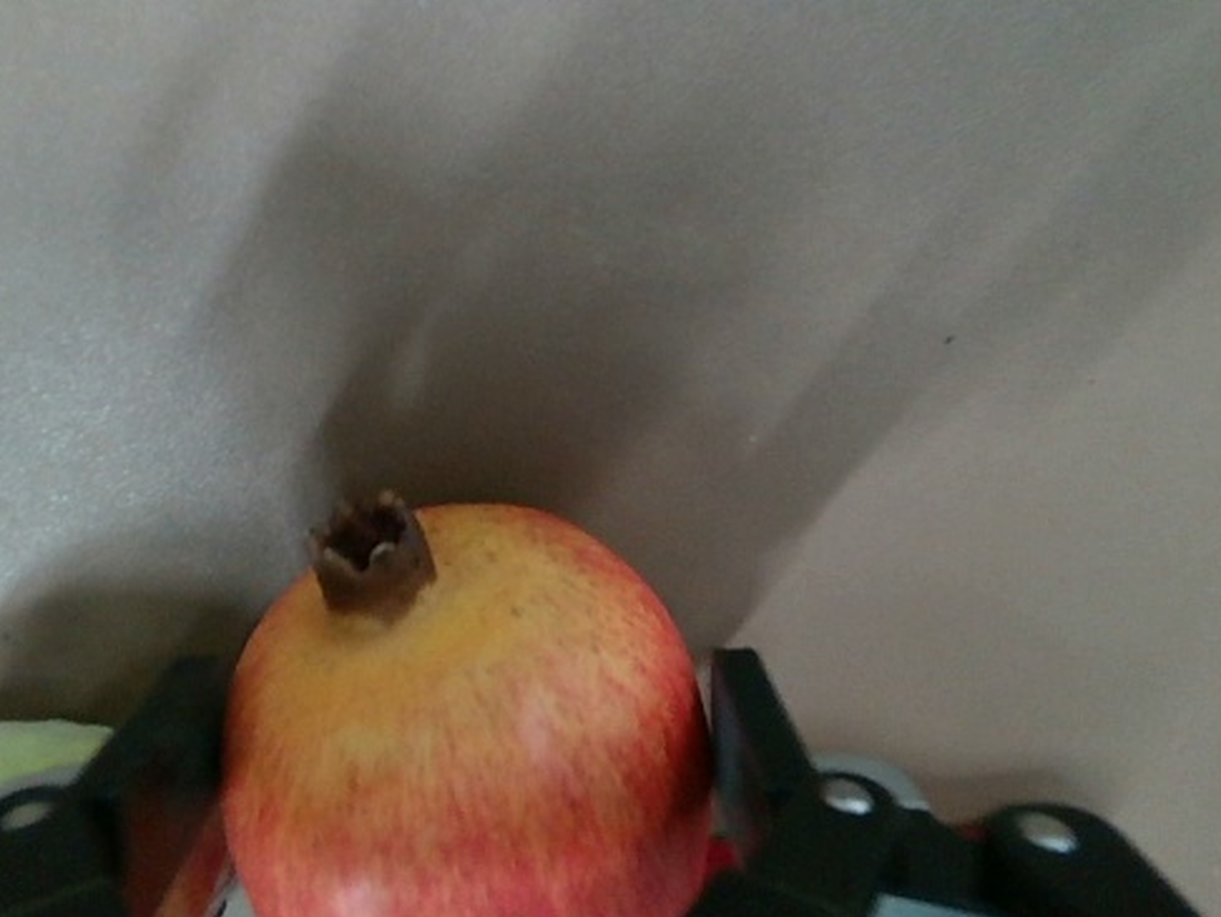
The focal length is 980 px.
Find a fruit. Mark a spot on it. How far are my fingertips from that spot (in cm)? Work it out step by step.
Where the fingertips would meet: pixel (467, 682), depth ~ 16.4 cm
Fruit: pixel (466, 737), depth ~ 12.2 cm
Ahead = object depth - fingertip depth = 12.2 - 16.4 = -4.2 cm
Right of the fingertips ~ 0.3 cm
Down from the fingertips ~ -0.8 cm
Straight-line distance = sqrt(ahead**2 + right**2 + down**2) = sqrt((-4.2)**2 + 0.3**2 + (-0.8)**2) = 4.3 cm
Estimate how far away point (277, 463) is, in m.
0.17
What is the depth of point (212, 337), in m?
0.16
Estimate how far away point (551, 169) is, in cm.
15.1
